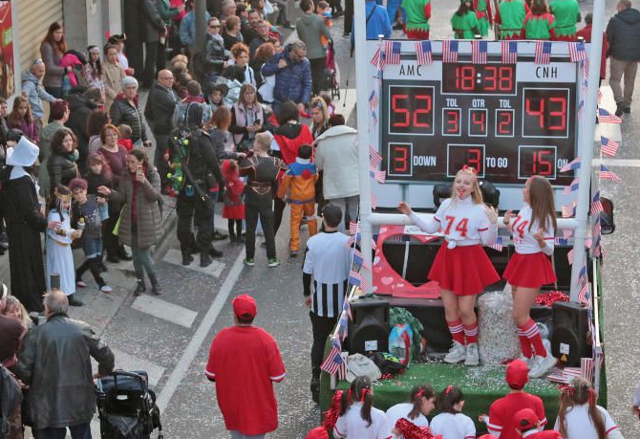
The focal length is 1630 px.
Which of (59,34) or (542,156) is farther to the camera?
(59,34)

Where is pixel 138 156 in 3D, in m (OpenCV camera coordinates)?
(-1.91, -0.66, 17.05)

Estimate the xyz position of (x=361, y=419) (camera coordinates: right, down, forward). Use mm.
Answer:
(299, 1438, 11726)

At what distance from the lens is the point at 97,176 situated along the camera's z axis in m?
17.0

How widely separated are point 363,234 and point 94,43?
12487 mm

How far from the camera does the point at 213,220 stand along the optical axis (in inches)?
743

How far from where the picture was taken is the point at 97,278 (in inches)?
680

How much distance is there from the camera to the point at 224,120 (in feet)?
60.7

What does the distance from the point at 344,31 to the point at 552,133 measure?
56.2 ft

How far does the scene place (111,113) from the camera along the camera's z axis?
64.7 ft

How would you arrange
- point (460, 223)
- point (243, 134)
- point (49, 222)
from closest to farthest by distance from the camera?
point (460, 223)
point (49, 222)
point (243, 134)

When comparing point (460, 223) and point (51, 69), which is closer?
point (460, 223)

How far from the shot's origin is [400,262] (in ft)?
48.8

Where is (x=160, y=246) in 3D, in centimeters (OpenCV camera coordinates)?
(-190, 32, 1945)

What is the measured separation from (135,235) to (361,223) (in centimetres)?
380

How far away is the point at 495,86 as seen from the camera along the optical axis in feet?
47.9

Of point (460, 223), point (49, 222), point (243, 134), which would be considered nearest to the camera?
point (460, 223)

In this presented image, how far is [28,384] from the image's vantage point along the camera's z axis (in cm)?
1231

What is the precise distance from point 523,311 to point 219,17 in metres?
14.6

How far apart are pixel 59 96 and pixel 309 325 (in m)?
6.01

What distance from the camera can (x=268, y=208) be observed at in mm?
18225

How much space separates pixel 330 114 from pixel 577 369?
817 cm

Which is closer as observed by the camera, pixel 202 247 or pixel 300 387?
pixel 300 387
